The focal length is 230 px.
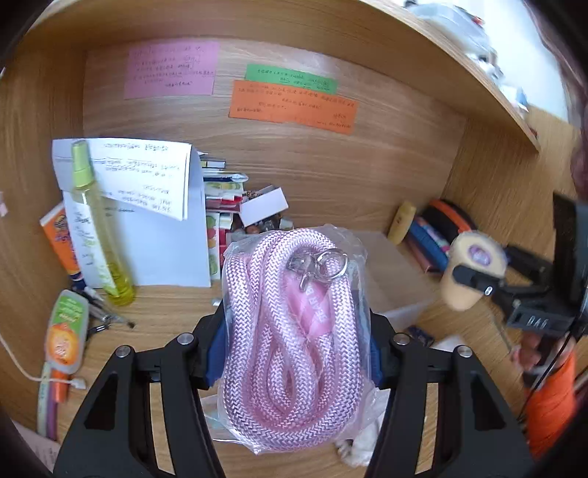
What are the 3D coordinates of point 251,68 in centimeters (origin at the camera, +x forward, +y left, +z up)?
(25.9, 6.3, 24.8)

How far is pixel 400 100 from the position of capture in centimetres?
33.7

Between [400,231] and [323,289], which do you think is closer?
[323,289]

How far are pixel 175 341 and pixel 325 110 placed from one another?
14.61 inches

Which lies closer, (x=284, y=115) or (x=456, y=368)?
(x=456, y=368)

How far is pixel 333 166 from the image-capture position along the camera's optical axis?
396 millimetres

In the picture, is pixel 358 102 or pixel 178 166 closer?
pixel 178 166

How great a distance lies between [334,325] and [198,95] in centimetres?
33.9

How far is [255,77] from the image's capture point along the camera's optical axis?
27.0 centimetres

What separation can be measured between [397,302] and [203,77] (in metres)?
0.440

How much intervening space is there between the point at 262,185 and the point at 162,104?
0.223 meters

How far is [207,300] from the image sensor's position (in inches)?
11.31

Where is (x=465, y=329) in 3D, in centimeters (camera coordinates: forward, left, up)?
(30.6, -32.0, -17.0)

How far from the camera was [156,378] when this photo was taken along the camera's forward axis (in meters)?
0.060

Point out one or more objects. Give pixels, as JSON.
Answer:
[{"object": "bagged pink rope", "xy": [290, 330]}]

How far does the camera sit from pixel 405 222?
17.89 inches

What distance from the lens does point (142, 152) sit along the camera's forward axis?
0.498 feet

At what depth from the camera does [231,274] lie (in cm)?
10.6
